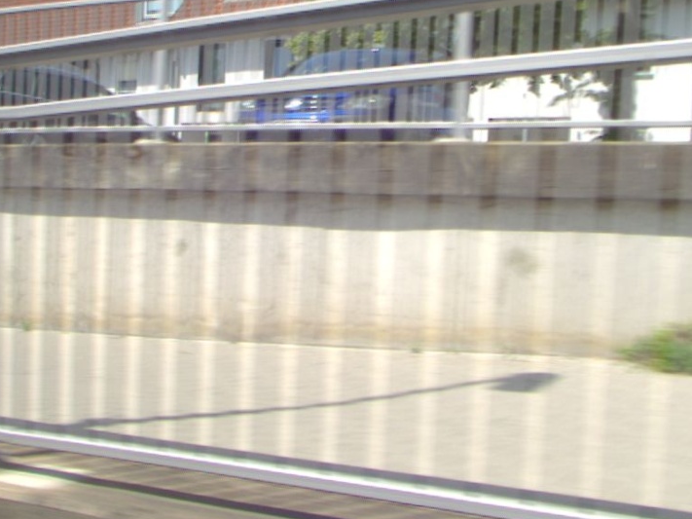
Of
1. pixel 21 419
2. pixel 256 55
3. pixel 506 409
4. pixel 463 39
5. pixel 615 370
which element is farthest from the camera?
pixel 256 55

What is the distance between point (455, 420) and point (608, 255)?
2262 millimetres

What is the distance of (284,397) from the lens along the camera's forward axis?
4829 millimetres

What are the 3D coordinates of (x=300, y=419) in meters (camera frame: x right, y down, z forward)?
(-0.21, 0.68, 4.25)

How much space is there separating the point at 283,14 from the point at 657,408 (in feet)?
9.96

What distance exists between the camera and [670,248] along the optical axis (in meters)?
6.00

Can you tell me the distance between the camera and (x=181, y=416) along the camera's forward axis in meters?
4.22

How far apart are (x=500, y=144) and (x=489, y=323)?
2252 centimetres

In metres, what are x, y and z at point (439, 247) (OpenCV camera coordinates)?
(0.62, -0.07, 6.49)

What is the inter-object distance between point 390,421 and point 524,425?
2.19ft

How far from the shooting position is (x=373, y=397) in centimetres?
481

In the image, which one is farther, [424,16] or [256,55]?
[256,55]

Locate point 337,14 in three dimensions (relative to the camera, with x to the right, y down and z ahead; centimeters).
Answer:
(-3, -58, 237)

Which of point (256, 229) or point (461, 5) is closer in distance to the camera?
point (461, 5)

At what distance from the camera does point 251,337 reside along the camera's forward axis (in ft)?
23.1

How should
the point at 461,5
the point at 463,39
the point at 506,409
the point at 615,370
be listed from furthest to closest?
1. the point at 463,39
2. the point at 615,370
3. the point at 506,409
4. the point at 461,5

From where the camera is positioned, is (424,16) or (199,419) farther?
(199,419)

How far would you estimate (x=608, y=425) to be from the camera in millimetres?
4318

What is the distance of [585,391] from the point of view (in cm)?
505

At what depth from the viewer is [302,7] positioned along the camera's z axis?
2.34m

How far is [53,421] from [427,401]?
1.83 m

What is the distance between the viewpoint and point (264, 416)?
4277 mm

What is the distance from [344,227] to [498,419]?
2.65 m
